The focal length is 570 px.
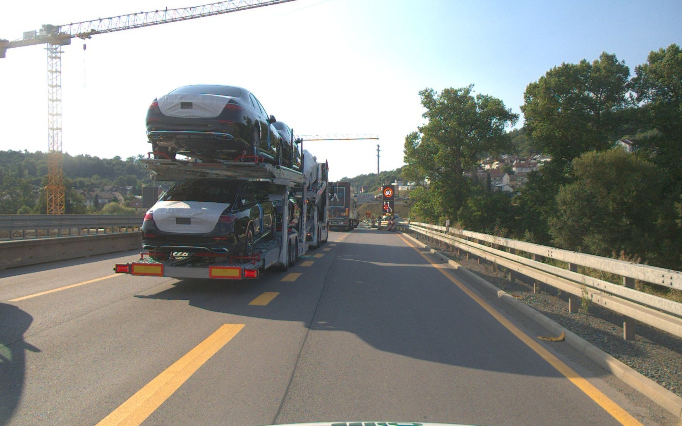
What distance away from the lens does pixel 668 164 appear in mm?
75556

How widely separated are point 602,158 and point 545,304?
7191cm

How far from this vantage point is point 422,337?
23.2ft

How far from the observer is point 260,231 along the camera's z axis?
11.8 meters

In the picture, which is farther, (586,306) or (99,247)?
(99,247)

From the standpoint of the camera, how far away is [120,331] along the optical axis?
7019 mm

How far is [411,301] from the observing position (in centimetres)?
982

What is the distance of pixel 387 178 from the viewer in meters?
67.9

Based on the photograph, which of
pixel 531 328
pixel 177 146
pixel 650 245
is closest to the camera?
pixel 531 328

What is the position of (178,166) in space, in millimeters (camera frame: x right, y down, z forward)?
(-3153, -770, 10747)

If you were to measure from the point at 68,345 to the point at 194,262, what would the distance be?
522 centimetres

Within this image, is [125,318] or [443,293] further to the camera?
[443,293]

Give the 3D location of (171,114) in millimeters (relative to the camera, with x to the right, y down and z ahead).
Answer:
(-2933, -1522, 9626)

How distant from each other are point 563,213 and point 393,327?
76.2m

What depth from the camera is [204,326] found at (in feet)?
24.5

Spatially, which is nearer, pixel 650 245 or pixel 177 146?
pixel 177 146

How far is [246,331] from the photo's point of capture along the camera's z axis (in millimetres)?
7090

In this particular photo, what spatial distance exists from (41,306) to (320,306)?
425 centimetres

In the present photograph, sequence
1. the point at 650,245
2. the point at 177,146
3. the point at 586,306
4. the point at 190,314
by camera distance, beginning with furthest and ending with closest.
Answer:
the point at 650,245
the point at 177,146
the point at 586,306
the point at 190,314

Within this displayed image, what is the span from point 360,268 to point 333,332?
813 cm

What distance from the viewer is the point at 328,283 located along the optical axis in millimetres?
12150

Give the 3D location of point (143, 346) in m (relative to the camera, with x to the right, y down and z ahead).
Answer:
(-2.25, 1.44, 6.34)

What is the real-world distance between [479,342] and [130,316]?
15.5 feet
